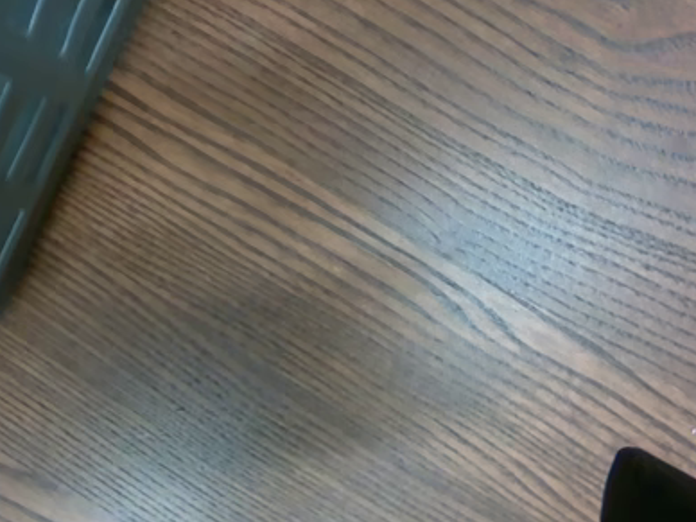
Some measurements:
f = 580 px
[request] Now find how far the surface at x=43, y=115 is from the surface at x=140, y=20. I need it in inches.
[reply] 3.0 inches
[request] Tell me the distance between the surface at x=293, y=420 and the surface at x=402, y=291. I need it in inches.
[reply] 2.6 inches
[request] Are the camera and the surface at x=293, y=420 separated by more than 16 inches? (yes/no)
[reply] no
